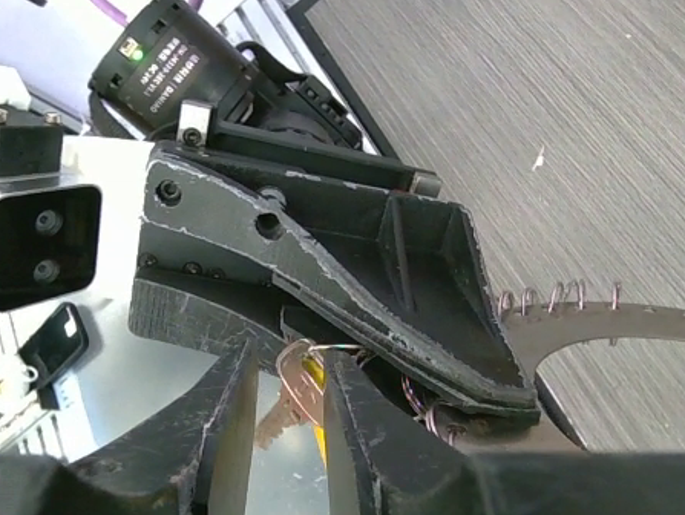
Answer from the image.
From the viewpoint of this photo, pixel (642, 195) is 20 in away.
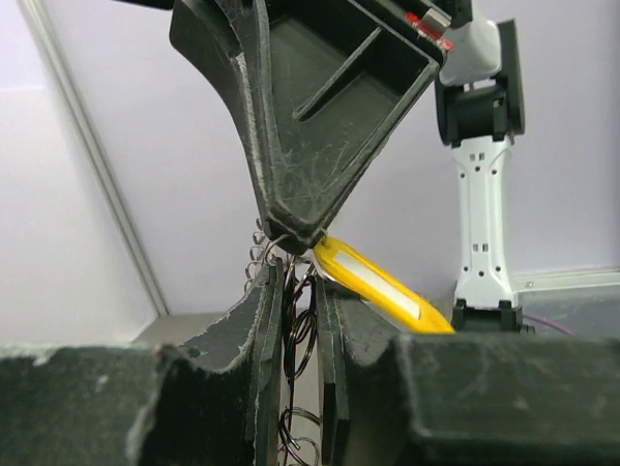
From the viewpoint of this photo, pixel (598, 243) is 27 in away.
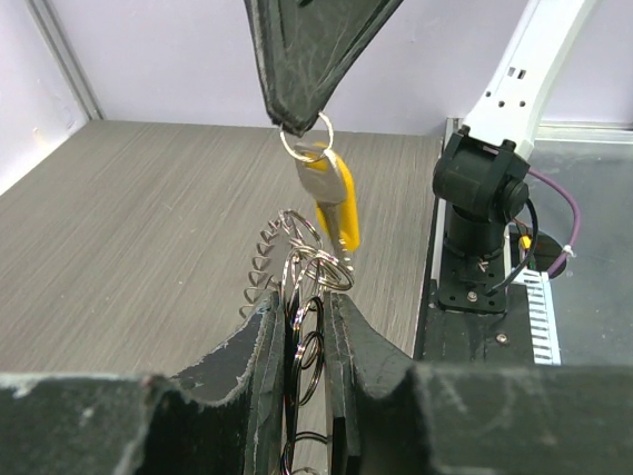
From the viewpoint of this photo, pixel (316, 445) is 15 in away.
